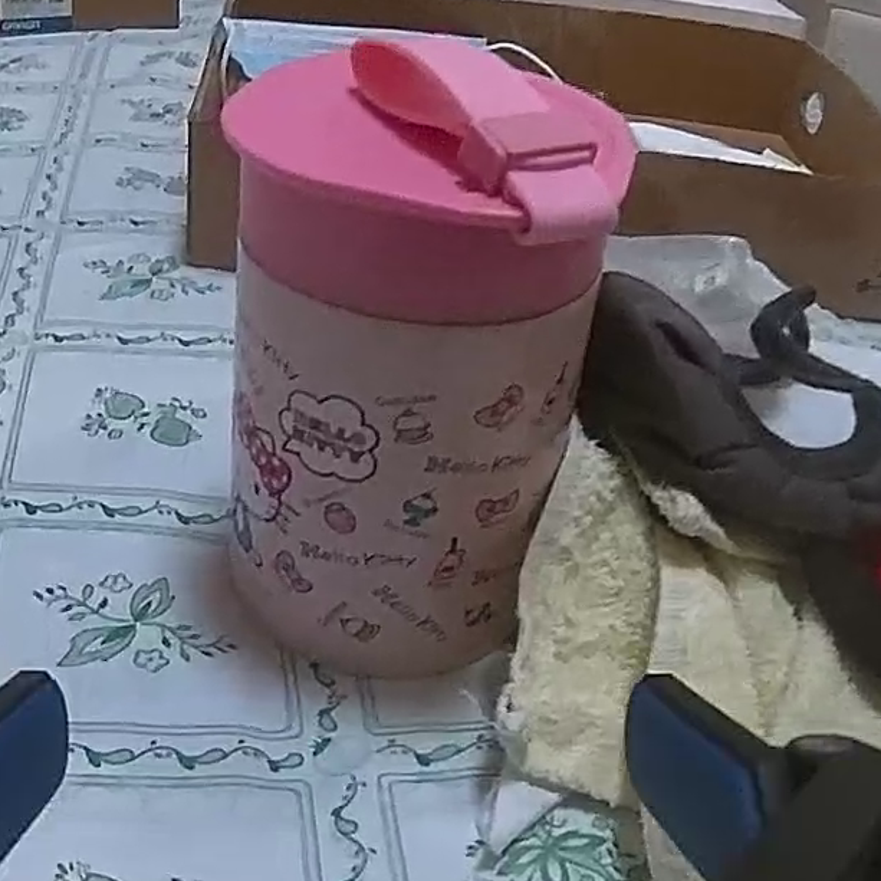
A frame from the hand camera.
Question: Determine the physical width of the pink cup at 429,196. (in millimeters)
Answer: 77 millimeters

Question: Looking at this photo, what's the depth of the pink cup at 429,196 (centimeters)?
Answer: 19.3 centimeters

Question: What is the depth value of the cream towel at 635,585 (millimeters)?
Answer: 255 millimeters

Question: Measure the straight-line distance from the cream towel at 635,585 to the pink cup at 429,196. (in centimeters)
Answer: 11.6 centimeters

